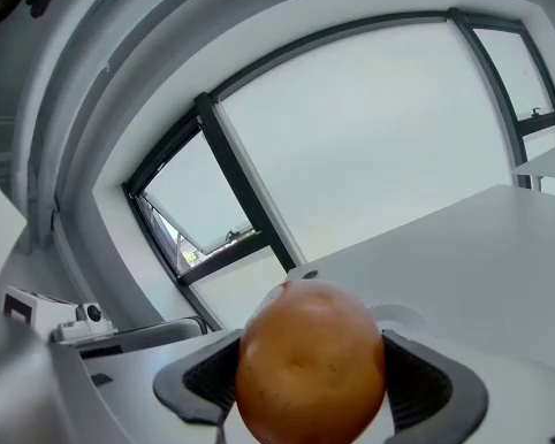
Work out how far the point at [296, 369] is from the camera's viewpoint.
5.6 cm
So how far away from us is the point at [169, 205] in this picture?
134.8 cm
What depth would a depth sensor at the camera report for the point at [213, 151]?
94.6 cm
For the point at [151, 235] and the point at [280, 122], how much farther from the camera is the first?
35.3 cm
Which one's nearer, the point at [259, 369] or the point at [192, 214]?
The point at [259, 369]
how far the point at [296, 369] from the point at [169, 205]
157.3 cm
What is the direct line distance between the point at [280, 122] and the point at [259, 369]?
103.0 cm
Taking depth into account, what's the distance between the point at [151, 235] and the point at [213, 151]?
83.9 cm
